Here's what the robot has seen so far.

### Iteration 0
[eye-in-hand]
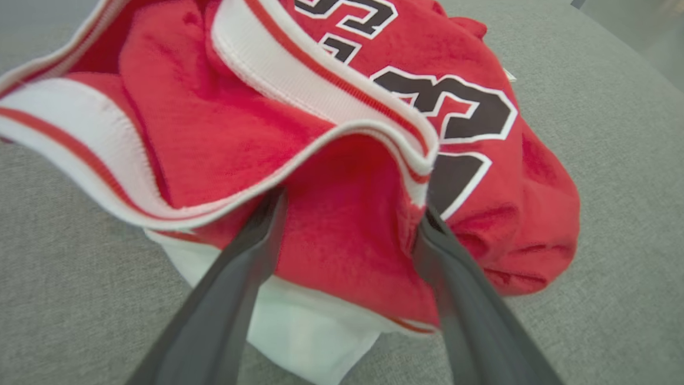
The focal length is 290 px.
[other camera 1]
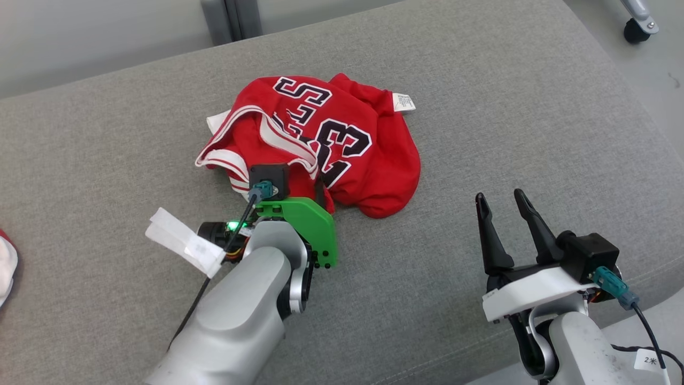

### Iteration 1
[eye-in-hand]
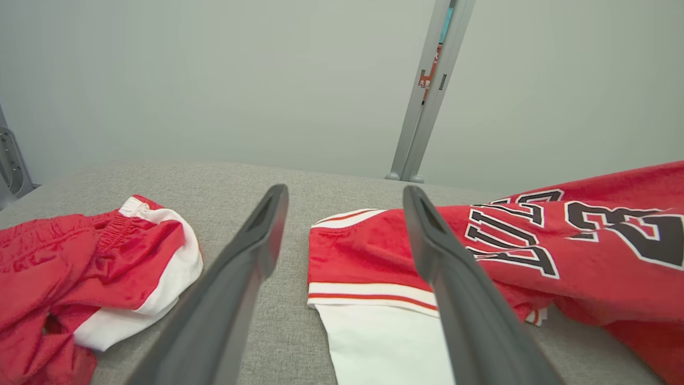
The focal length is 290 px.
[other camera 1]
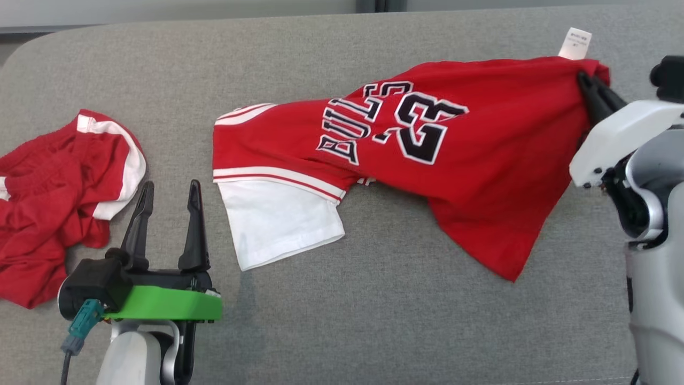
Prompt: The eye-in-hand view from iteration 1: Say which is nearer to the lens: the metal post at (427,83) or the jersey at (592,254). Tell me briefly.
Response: That would be the jersey.

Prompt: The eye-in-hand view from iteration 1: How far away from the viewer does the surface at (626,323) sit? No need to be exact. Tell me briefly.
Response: Its depth is about 23 cm.

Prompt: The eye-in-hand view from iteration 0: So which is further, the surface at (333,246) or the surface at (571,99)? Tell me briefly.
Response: That's the surface at (571,99).

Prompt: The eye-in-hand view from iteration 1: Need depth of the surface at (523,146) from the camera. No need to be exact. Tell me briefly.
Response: I'd say 73 cm.

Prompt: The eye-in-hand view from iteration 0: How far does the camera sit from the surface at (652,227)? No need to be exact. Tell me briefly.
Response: The surface at (652,227) sits about 20 cm away.

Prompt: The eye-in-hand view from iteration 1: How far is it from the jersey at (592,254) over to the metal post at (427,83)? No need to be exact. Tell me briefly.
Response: I get 52 cm.

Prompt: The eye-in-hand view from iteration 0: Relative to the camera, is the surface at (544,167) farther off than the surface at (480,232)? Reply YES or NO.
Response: YES

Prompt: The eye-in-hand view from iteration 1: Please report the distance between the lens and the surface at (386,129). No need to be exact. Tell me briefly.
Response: Close to 69 cm.

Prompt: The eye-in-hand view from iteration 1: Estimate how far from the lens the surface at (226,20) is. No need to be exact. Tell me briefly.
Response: Estimated at 55 cm.

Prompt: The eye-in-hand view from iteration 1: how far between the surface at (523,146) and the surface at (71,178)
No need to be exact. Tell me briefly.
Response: Straight line: 89 cm.

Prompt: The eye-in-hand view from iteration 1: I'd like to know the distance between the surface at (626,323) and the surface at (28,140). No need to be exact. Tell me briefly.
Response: Looks like 112 cm.

